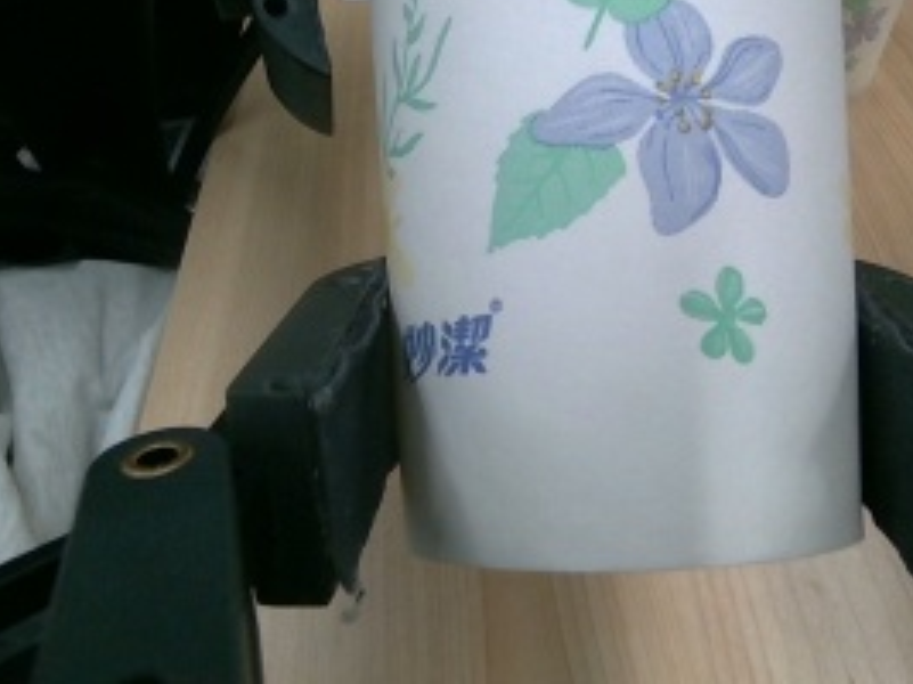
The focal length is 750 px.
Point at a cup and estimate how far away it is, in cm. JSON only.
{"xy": [613, 206], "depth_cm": 7.0}
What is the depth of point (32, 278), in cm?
30.7
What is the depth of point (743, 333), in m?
0.071
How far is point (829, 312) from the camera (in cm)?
7.6
